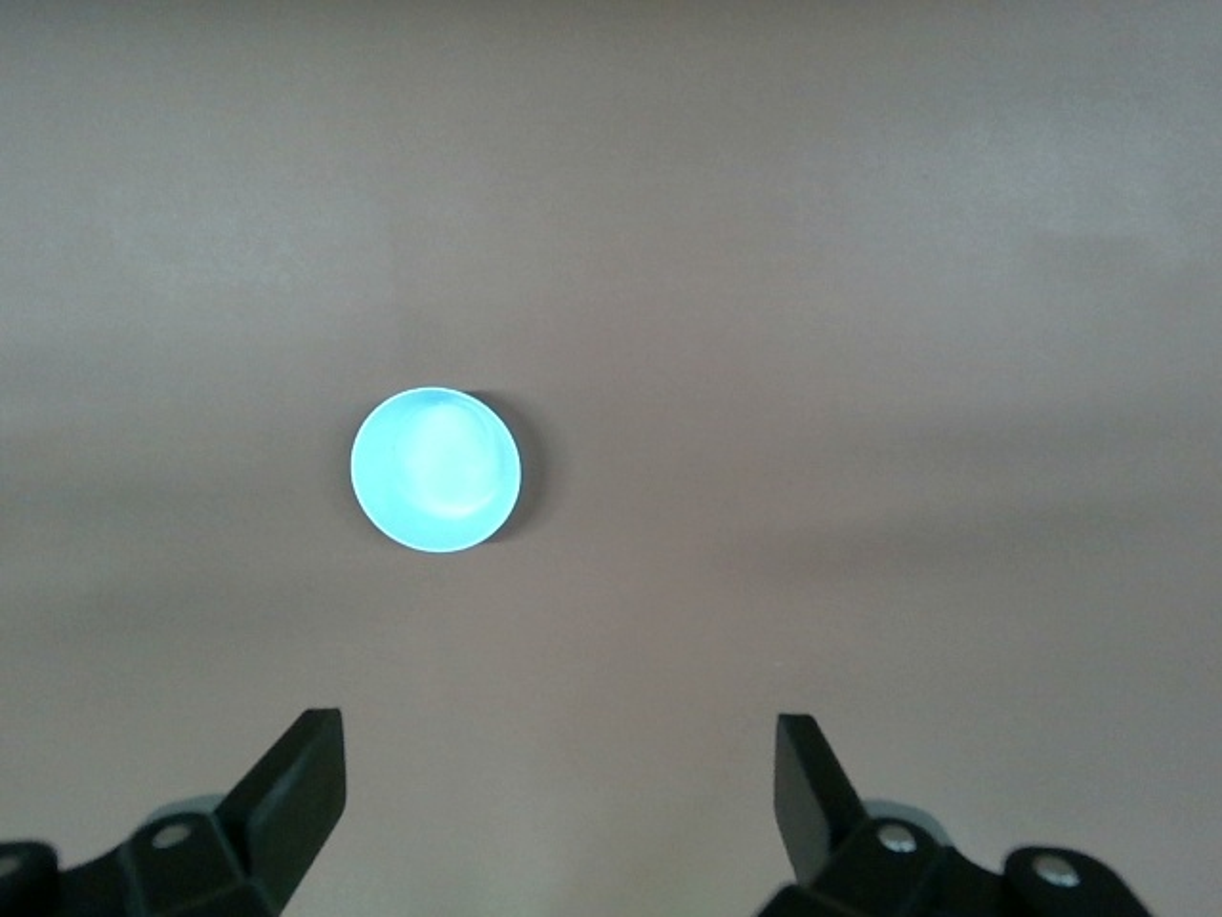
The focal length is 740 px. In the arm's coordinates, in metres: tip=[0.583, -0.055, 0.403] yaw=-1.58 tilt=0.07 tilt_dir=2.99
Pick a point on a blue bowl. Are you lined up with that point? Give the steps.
Blue bowl: at (434, 457)
Where the gripper would land: (601, 443)
Gap right in the picture ~ -0.127 m
Gap up in the picture ~ -0.008 m
Picture right, in the arm's axes = (cos(yaw), sin(yaw)) = (cos(-1.58), sin(-1.58)) = (-0.009, -1.000)
Picture up, in the arm's axes = (-sin(yaw), cos(yaw)) = (1.000, -0.009)
Move = gap right * picture right + gap up * picture up = -0.127 * (-0.009, -1.000) + (-0.008) * (1.000, -0.009) = (-0.007, 0.127) m
Target = tip + move = (0.583, -0.055) + (-0.007, 0.127) = (0.576, 0.072) m
Length of the move = sqrt((-0.007)**2 + 0.127**2) = 0.127 m
Lined up (within 0.02 m)? 0.127 >= 0.02, so no
